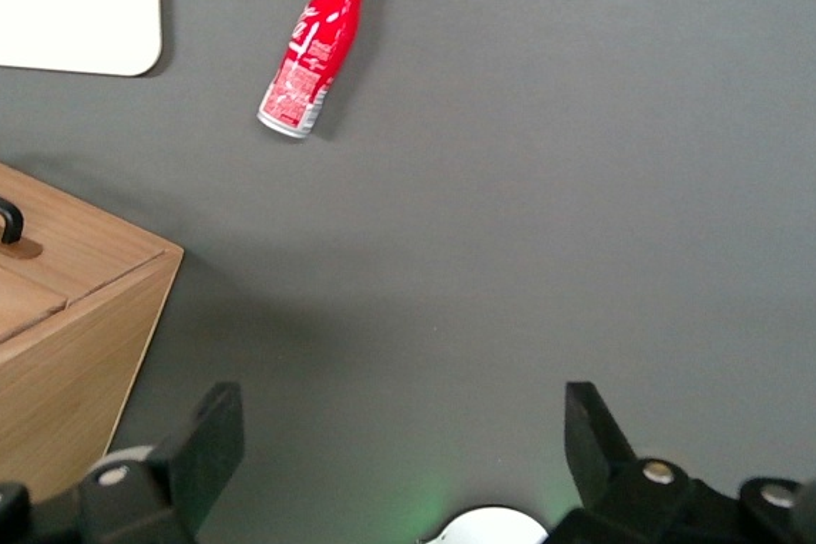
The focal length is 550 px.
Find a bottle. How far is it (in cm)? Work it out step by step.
Pixel: (326, 26)
Edge pixels: (297, 25), (348, 50)
Size in the image = √((348 − 297)² + (50 − 25)²) = 57 px
Physical size ≈ 5.1 cm
Distance from the camera = focal length × physical size / size in the image = 550 × 5.1 / 57 = 49.2 cm
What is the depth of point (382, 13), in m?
0.53
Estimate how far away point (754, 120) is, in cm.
54.4
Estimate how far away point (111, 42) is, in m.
0.54
